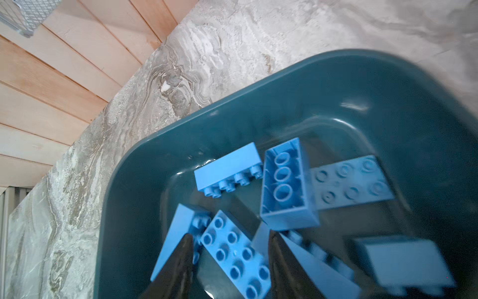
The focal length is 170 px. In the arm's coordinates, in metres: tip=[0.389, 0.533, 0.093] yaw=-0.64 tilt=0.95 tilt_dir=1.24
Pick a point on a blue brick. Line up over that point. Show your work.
Blue brick: pixel (287, 201)
Spot straight below the gripper: (249, 236)
Gap right in the image ≈ 0.035 m
Gap up in the image ≈ 0.021 m
Image right, in the arm's axes = (cos(yaw), sin(yaw)) = (cos(-0.64), sin(-0.64)) = (0.802, -0.597)
Image up, in the arm's axes = (-sin(yaw), cos(yaw)) = (0.597, 0.802)
Move = gap right · image right + gap up · image up = 0.035 · (0.802, -0.597) + 0.021 · (0.597, 0.802) = (0.041, -0.004) m
Target = tip + move = (0.389, 0.533) + (0.041, -0.004) = (0.430, 0.529) m
Distance to move = √(0.041² + (-0.004)²) = 0.041 m
Lined up to begin with (within 0.02 m)? 0.041 ≥ 0.02, so no
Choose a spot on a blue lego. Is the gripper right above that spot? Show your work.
Blue lego: pixel (228, 171)
Spot straight below the gripper: (249, 236)
Gap right in the image ≈ -0.013 m
Gap up in the image ≈ 0.049 m
Image right, in the arm's axes = (cos(yaw), sin(yaw)) = (cos(-0.64), sin(-0.64)) = (0.802, -0.597)
Image up, in the arm's axes = (-sin(yaw), cos(yaw)) = (0.597, 0.802)
Move = gap right · image right + gap up · image up = -0.013 · (0.802, -0.597) + 0.049 · (0.597, 0.802) = (0.019, 0.047) m
Target = tip + move = (0.389, 0.533) + (0.019, 0.047) = (0.408, 0.580) m
Distance to move = √(0.019² + 0.047²) = 0.051 m
Lined up (within 0.02 m)? 0.051 ≥ 0.02, so no
